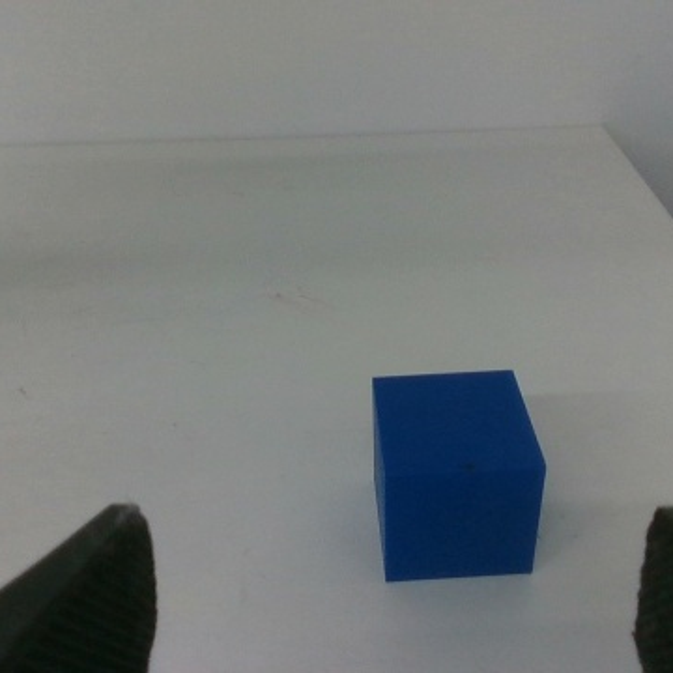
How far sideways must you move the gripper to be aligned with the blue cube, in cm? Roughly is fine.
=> 2 centimetres right, approximately.
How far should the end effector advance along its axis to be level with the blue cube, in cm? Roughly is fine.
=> Approximately 13 centimetres.
